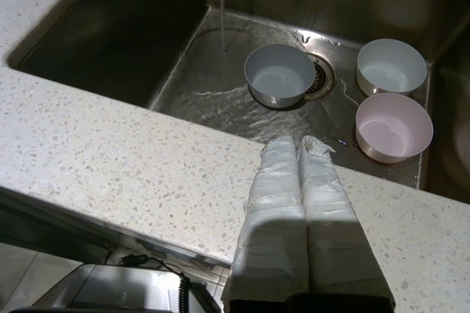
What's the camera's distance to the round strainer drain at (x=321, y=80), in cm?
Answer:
56.3 centimeters.
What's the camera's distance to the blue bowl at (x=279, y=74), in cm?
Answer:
55.2 centimeters.
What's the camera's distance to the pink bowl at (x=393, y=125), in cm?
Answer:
50.8 centimeters.
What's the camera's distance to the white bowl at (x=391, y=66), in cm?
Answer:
56.5 centimeters.
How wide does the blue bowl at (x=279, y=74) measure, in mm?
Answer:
Close to 119 millimeters.
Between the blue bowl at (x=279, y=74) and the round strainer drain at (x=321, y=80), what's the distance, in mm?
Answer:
Around 80 millimeters.
